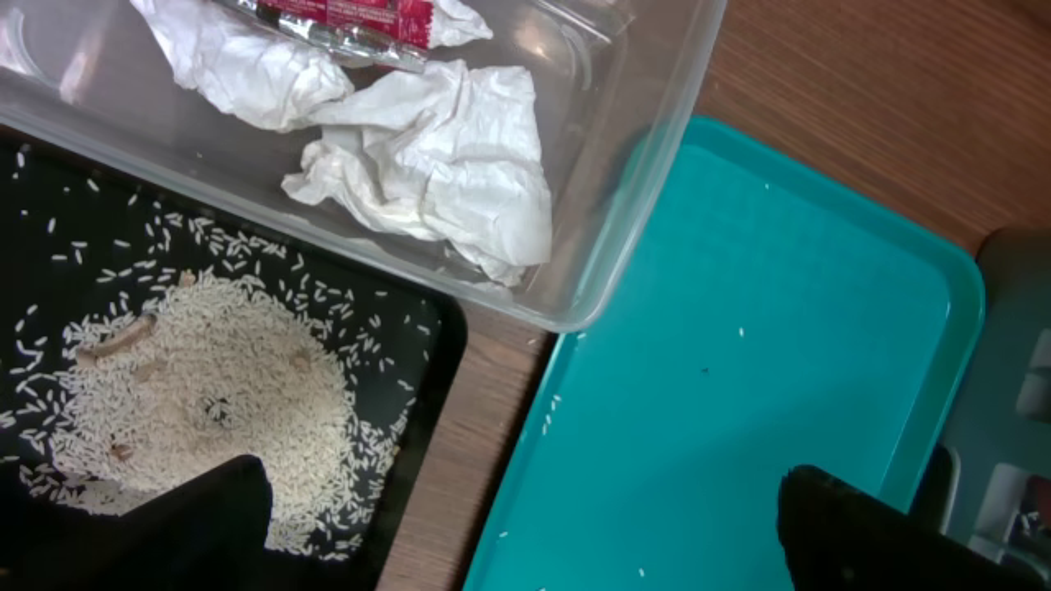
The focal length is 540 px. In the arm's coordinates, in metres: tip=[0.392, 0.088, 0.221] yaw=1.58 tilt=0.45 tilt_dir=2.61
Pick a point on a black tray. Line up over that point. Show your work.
Black tray: pixel (45, 189)
Going straight down, the gripper lands at: (433, 327)
Offset right in the image ≈ -0.191 m
Offset up in the image ≈ 0.073 m
Image right, in the arm's axes = (cos(yaw), sin(yaw)) = (cos(1.58), sin(1.58)) = (-0.009, 1.000)
Image up, in the arm's axes = (-sin(yaw), cos(yaw)) = (-1.000, -0.009)
Move = offset right · image right + offset up · image up = -0.191 · (-0.009, 1.000) + 0.073 · (-1.000, -0.009) = (-0.071, -0.192) m
Target = tip + move = (0.392, 0.088) + (-0.071, -0.192) = (0.321, -0.104) m
Distance to move = √((-0.071)² + (-0.192)²) = 0.205 m
Lined up before the move (within 0.02 m)? 0.205 ≥ 0.02, so no
